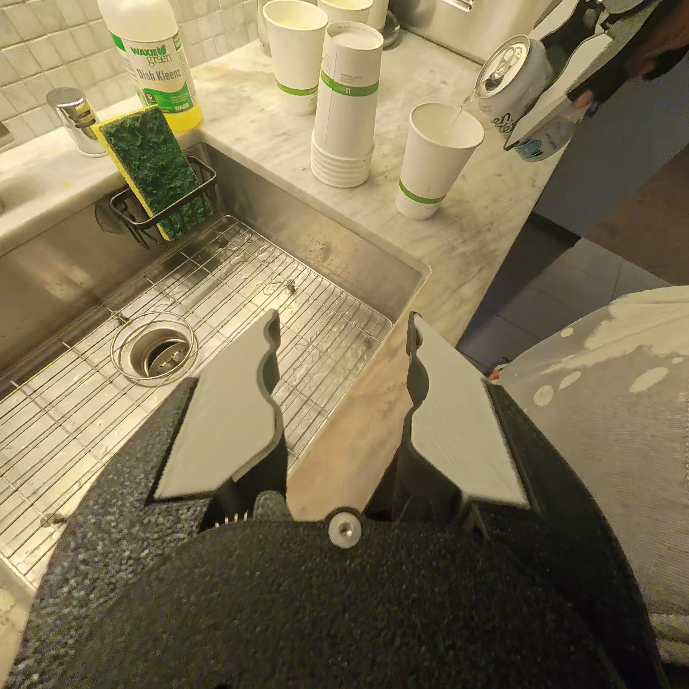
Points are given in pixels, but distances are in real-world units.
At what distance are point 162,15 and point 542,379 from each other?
56.4cm

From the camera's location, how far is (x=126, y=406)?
0.431m

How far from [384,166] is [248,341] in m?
0.463

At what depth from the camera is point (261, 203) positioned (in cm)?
50.2

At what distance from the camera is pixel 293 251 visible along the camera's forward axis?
560 mm

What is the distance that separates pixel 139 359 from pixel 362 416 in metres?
0.406

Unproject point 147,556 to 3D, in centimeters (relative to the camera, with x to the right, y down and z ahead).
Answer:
(-3.5, 3.8, 5.1)

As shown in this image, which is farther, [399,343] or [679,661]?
[399,343]

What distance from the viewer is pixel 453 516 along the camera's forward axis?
66 millimetres

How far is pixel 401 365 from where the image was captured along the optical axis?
1.058 ft

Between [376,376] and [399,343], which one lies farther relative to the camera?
[399,343]

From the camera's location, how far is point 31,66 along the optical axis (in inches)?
14.05

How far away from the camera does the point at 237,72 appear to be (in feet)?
1.706

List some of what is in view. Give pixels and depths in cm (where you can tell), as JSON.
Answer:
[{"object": "wire grid", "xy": [223, 298]}, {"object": "steel sink", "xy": [335, 238], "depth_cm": 46.1}, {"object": "green sponge", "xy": [149, 168], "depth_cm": 40.0}, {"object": "soap bottle", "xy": [156, 63], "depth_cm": 36.1}, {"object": "marble counter", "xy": [466, 261], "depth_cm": 40.0}]

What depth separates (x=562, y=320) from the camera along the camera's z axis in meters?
1.478

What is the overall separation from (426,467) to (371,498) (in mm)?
228

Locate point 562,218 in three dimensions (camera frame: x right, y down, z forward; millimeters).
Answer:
(1246, -722, 1650)

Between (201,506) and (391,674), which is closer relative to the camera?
(391,674)
